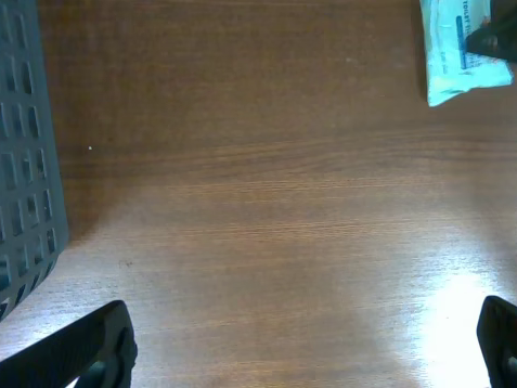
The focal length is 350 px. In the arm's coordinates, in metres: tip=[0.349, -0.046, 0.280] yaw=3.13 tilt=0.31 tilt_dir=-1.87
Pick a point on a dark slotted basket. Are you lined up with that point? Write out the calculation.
Dark slotted basket: pixel (14, 237)
Spot straight below the gripper: (282, 182)
Offset right in the picture ≈ -0.215 m
Offset up in the picture ≈ -0.033 m
Picture right, in the arm's axes = (cos(yaw), sin(yaw)) = (cos(3.13), sin(3.13)) = (-1.000, 0.012)
Picture up, in the arm's axes = (-sin(yaw), cos(yaw)) = (-0.012, -1.000)
Move = offset right × picture right + offset up × picture up = -0.215 × (-1.000, 0.012) + (-0.033) × (-0.012, -1.000) = (0.215, 0.030) m
New position = tip + move = (0.349, -0.046) + (0.215, 0.030) = (0.564, -0.016) m
Length of the move = √(0.215² + 0.030²) = 0.217 m
Lined up (within 0.02 m)? 0.217 ≥ 0.02, so no
